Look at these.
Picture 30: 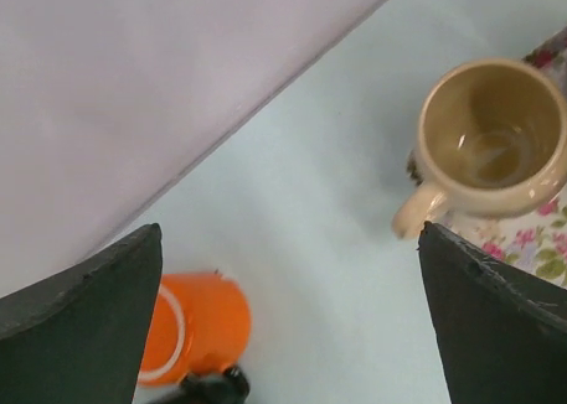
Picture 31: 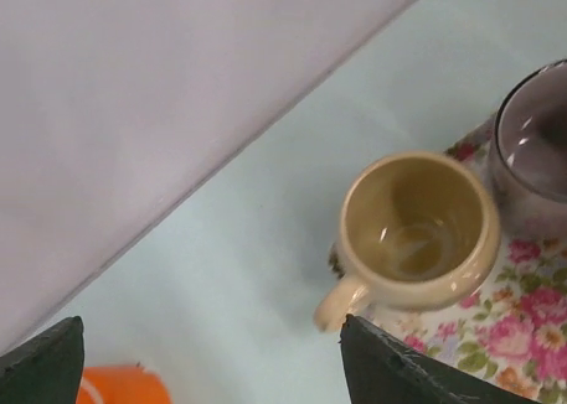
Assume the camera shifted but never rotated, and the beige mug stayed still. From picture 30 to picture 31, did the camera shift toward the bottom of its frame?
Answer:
No
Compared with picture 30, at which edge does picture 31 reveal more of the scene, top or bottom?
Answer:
Top
